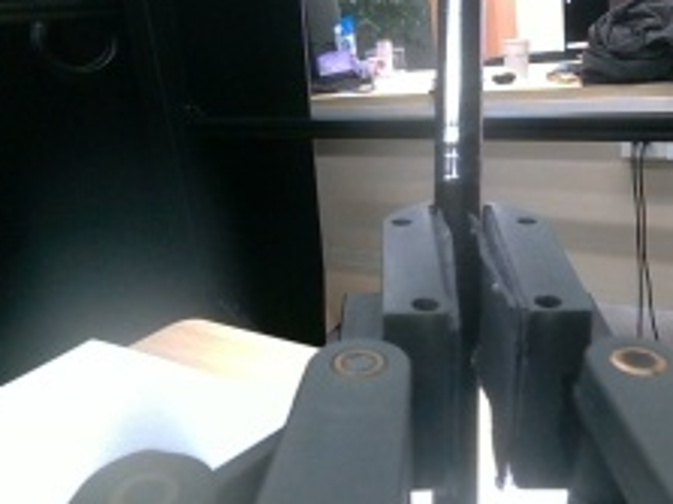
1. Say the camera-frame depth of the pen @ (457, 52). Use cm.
Around 10.5cm.
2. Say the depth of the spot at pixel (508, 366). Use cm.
Around 8.0cm.
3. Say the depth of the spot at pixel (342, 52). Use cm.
Around 198.7cm.
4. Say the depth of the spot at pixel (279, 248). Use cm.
Around 148.1cm.
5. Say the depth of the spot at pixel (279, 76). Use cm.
Around 135.1cm.
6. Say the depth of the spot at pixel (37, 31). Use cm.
Around 134.9cm.
